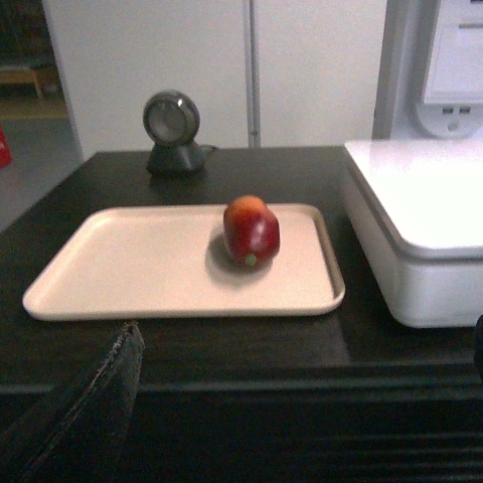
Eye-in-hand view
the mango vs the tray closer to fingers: The mango
